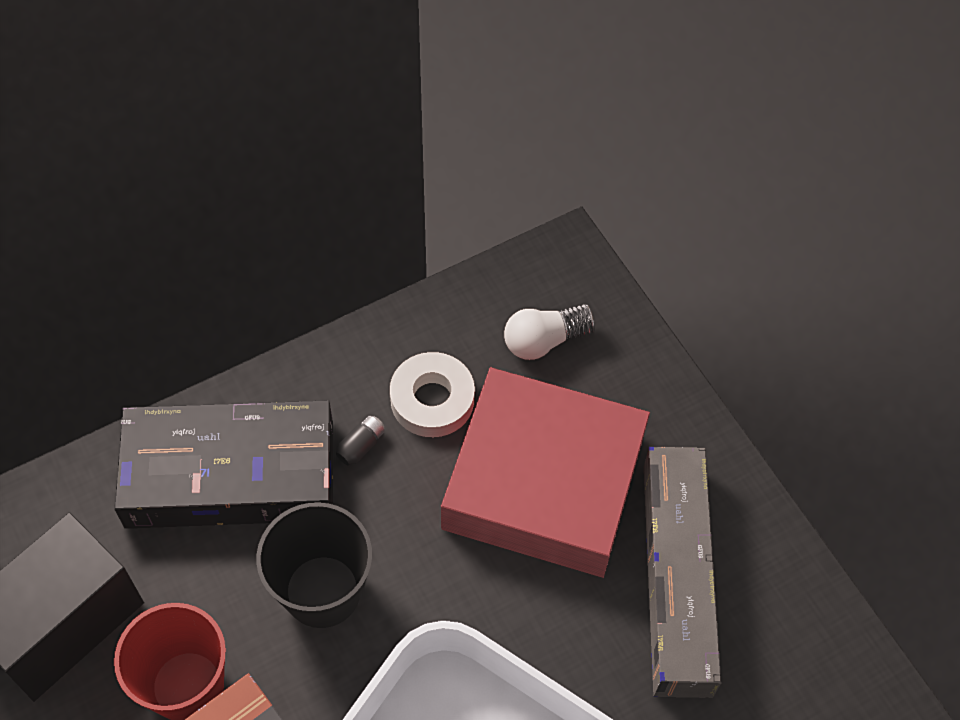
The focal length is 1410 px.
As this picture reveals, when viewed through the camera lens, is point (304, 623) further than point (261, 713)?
Yes

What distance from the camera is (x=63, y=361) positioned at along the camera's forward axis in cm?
165.9

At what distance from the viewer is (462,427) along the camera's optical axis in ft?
3.830

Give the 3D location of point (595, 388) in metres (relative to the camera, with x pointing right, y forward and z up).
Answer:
(0.097, 1.187, -0.024)

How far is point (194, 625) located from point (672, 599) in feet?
1.158

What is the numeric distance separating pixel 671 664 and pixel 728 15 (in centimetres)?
163.0

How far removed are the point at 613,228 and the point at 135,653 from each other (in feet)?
4.370

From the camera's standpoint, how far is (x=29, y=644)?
0.992 meters

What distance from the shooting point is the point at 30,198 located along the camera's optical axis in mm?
1408

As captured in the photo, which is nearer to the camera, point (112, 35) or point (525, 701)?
point (525, 701)

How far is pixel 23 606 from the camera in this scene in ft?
3.299

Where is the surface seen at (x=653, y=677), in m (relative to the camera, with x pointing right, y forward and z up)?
(0.130, 1.062, -0.239)

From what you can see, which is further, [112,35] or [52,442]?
[52,442]

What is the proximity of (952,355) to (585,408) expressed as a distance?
115.3 cm

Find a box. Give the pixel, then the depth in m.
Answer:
(60,604), 1.007 m

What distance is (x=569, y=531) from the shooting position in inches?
42.26

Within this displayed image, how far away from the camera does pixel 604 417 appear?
1121 mm

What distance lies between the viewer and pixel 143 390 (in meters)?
1.799
